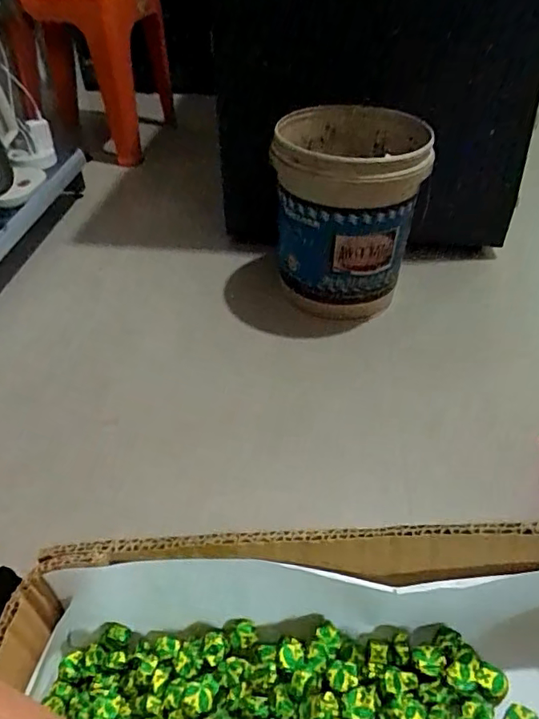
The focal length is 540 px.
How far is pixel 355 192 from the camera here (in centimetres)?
87.4

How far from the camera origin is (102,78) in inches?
57.58

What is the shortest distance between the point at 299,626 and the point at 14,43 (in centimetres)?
175.2

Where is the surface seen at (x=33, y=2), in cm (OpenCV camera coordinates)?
(-60.7, -91.8, 138.4)

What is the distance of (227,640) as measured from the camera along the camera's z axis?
24.5cm

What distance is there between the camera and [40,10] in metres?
1.372

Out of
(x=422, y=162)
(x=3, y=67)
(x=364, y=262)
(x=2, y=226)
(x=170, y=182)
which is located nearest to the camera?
(x=422, y=162)

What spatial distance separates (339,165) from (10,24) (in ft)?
3.892

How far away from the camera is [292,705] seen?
0.702ft

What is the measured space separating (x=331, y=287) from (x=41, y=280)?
71.3cm

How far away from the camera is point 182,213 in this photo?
1.523 meters

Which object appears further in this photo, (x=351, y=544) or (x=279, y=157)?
(x=279, y=157)

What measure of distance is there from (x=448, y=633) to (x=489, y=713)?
31 millimetres

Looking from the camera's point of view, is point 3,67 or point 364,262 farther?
point 3,67

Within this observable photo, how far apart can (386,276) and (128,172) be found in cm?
97.1

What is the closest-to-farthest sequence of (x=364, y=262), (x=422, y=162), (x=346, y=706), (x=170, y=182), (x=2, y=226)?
(x=346, y=706), (x=422, y=162), (x=364, y=262), (x=2, y=226), (x=170, y=182)

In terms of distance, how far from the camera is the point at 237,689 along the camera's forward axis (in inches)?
9.05

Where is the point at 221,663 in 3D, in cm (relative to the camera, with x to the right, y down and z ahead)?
(-2.1, 13.4, 23.9)

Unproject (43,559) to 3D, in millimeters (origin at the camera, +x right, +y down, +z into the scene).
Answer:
(-103, 91, 246)

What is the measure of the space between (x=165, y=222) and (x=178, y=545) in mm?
1415

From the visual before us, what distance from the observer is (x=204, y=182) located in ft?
4.630

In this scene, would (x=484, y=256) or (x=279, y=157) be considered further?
(x=484, y=256)

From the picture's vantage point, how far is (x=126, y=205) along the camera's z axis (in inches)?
62.93
